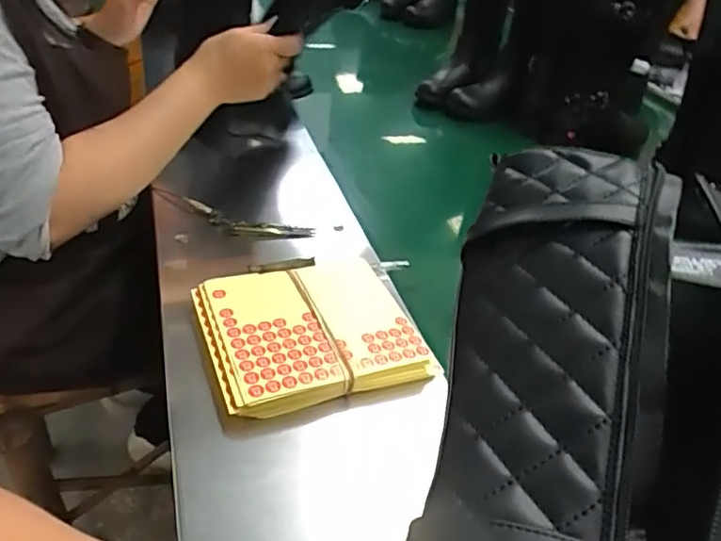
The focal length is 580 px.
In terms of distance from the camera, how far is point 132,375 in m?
0.781

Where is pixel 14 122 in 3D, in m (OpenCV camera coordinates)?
(-0.314, -0.134, 0.530)

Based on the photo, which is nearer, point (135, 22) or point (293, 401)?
point (293, 401)

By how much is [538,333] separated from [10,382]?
72.9 centimetres

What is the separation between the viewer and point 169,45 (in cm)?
137.7

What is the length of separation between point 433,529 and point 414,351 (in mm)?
330

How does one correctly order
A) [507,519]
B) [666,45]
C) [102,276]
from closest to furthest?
1. [507,519]
2. [102,276]
3. [666,45]

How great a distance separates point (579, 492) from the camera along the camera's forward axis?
0.666ft

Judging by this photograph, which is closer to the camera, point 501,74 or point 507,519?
point 507,519

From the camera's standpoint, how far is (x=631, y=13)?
94.3 centimetres

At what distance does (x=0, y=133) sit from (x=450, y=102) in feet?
2.849

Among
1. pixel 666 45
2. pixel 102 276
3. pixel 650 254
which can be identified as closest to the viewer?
pixel 650 254

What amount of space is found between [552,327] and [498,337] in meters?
0.022

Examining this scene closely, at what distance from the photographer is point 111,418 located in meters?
1.140

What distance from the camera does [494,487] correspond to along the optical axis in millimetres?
208

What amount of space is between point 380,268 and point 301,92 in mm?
491

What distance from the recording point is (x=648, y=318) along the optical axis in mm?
229

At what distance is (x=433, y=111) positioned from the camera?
4.007ft

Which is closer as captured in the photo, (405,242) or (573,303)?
(573,303)

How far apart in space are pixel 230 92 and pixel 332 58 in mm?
1255

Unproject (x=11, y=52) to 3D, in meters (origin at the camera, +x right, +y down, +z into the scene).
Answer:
(-0.313, -0.195, 0.524)

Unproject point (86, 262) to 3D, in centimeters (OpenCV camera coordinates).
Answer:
(-33.2, -1.0, 70.6)

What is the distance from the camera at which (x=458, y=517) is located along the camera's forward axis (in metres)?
0.204
